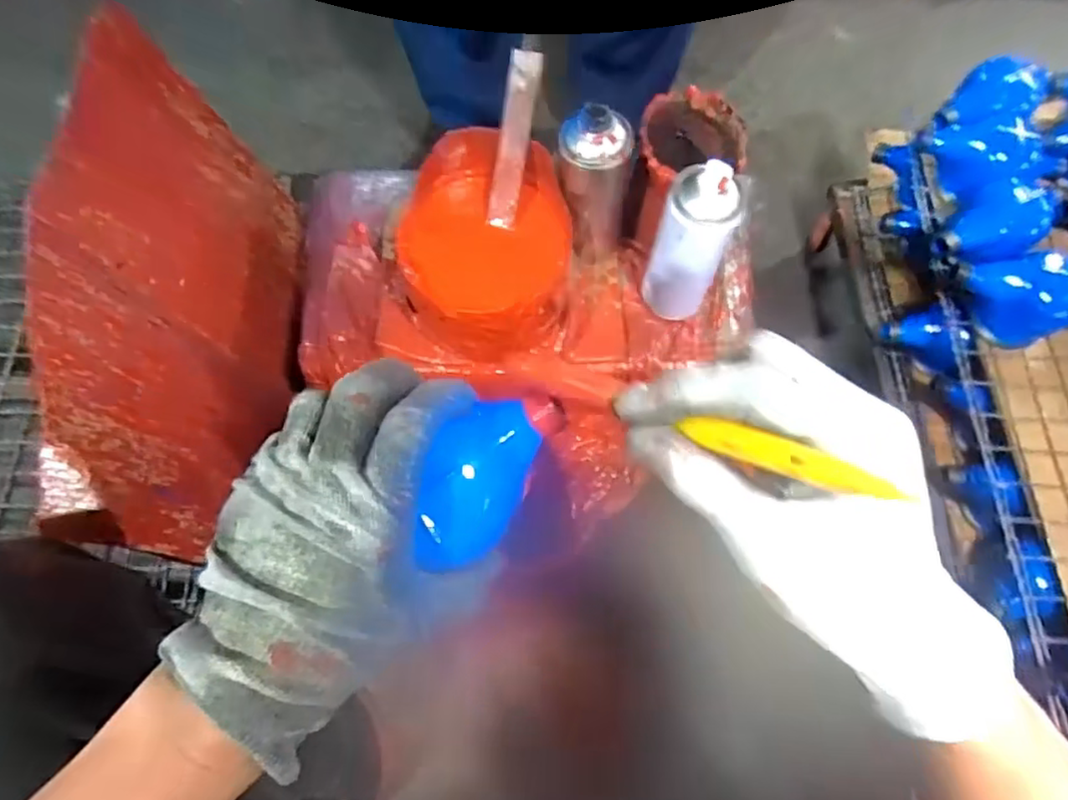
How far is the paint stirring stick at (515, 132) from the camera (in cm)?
57.7
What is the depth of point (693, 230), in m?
0.56
